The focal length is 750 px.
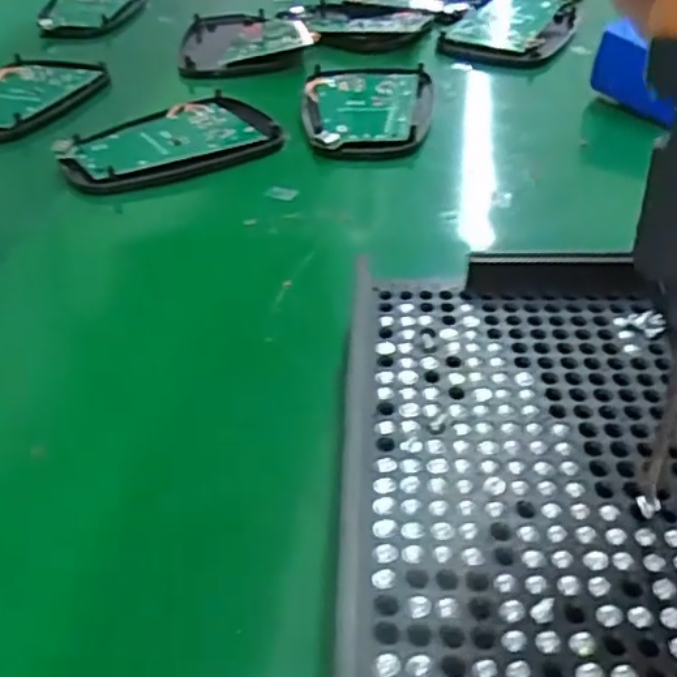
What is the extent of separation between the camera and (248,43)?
423mm

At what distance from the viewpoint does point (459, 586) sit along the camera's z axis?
0.495ft

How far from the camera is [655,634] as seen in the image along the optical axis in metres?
0.142

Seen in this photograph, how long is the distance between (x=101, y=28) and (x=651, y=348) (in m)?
0.419

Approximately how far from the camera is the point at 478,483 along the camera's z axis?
170mm

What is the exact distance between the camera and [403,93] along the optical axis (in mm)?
372

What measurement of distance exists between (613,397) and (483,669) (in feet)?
0.268

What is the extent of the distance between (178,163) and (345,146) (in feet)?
0.239

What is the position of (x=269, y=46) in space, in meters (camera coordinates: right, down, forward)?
(-0.038, -0.161, 0.411)

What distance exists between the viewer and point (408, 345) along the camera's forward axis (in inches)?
8.18

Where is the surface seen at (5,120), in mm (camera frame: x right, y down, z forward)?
(-164, -108, 363)

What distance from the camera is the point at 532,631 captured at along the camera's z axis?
144mm

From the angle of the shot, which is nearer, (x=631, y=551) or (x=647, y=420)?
(x=631, y=551)

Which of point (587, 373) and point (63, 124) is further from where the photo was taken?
point (63, 124)

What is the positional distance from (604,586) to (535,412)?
48mm

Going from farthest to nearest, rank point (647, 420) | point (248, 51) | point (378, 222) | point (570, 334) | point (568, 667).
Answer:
1. point (248, 51)
2. point (378, 222)
3. point (570, 334)
4. point (647, 420)
5. point (568, 667)

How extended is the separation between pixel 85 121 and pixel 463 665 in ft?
1.122

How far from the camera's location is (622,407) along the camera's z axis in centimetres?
18.8

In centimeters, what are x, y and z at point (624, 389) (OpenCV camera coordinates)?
(7.2, 1.3, 19.2)

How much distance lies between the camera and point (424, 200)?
1.162 feet

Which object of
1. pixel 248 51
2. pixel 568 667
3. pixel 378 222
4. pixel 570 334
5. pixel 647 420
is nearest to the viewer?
pixel 568 667

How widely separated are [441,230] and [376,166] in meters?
0.056

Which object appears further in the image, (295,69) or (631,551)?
(295,69)
